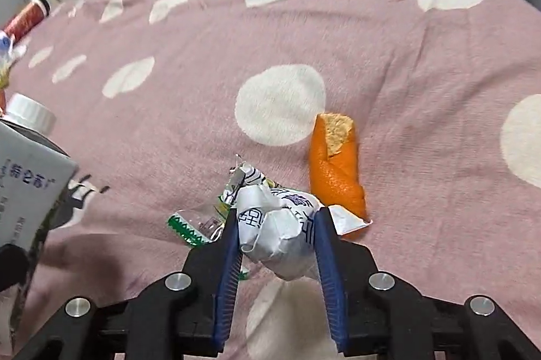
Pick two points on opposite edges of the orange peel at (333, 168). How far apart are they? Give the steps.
True span ~ 3.3 cm
Edges: (309, 172), (358, 165)
Apparent span = sqrt((358 - 309)**2 + (172 - 165)**2) = 49 px
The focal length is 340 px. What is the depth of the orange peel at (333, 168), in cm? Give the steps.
Depth = focal length * true span / apparent span = 340 * 3.3 / 49 = 22.9 cm
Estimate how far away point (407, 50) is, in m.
0.23
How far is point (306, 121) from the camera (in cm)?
24.1
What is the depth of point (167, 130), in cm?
25.5
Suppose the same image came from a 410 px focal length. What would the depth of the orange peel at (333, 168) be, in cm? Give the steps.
Depth = focal length * true span / apparent span = 410 * 3.3 / 49 = 27.6 cm
